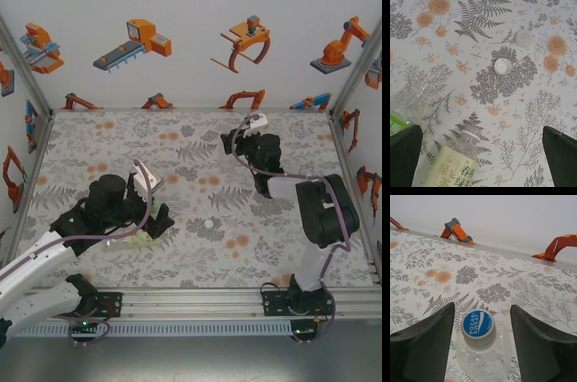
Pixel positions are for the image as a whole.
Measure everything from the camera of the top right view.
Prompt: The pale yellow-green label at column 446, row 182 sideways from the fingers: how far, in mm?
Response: Left 45 mm.

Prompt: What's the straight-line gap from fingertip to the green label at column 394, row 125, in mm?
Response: Around 167 mm.

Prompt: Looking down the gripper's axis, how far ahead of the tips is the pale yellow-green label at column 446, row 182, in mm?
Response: Around 6 mm.

